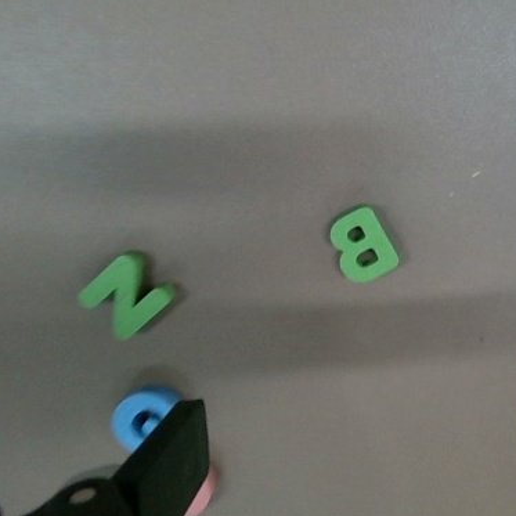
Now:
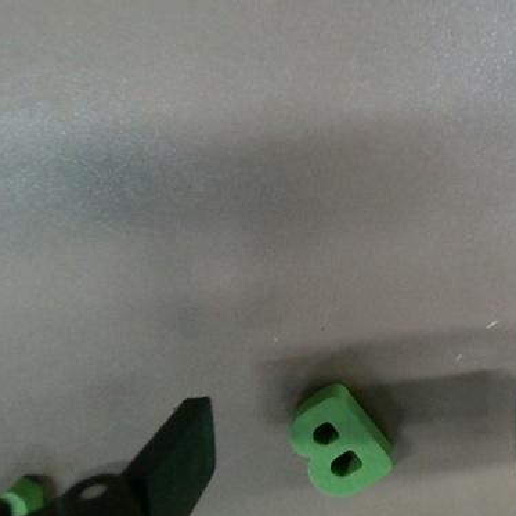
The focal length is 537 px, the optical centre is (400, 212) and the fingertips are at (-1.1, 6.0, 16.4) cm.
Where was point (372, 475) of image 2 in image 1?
[385, 267]
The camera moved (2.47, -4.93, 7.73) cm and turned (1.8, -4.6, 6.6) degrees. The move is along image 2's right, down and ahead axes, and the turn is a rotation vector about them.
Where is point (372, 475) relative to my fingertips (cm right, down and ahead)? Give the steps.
Same point in image 1: (385, 267)
Lens distortion: small
Corrected for the turn = (385, 267) rotated by (-1.8, 4.6, -6.6) degrees = (436, 283)
Parallax in y = 283 - 475 = -192 px
Pixels from centre = 283 - 212 = 71 px
Depth = (focal length * move down - pixels from centre * move ahead) / parallax = (537 * (-4.93) - 71 * 7.73) / (-192) = (-2647.41 - 548.83) / (-192) = -3196.24 / (-192) = 16.6 cm
Right of the camera = (x - centre x) * depth / focal length = (372 - 400) * 16.6 / 537 = -0.9 cm
Down from the camera = (y - centre y) * depth / focal length = (475 - 212) * 16.6 / 537 = 8.1 cm
Offset = (right, down, depth) - fingertips = (-0.9, 8.1, 16.6) - (-1.1, 6.0, 16.4) = (0.2, 2.1, 0.2) cm
If I closed now, would that point be between the fingertips? no
